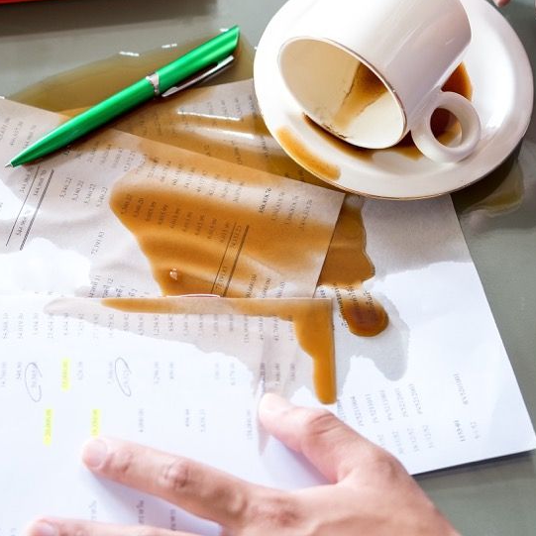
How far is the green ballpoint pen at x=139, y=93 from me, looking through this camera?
Approximately 67.1 cm.
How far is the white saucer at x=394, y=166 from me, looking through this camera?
Approximately 64.7 cm.
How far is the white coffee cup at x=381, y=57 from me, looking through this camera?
Approximately 59.7 cm.
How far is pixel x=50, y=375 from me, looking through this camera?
Approximately 59.4 cm.
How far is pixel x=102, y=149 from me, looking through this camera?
Approximately 66.7 cm.
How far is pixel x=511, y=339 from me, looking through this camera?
Approximately 62.6 cm.
